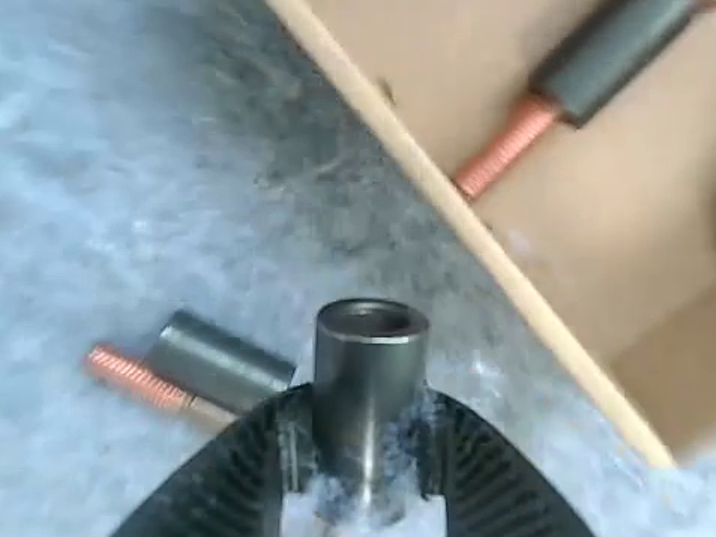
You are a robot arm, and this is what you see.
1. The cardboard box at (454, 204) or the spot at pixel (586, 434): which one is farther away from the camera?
spot at pixel (586, 434)
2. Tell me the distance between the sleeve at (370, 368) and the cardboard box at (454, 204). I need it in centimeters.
3.3
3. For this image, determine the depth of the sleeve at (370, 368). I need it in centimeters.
10.7
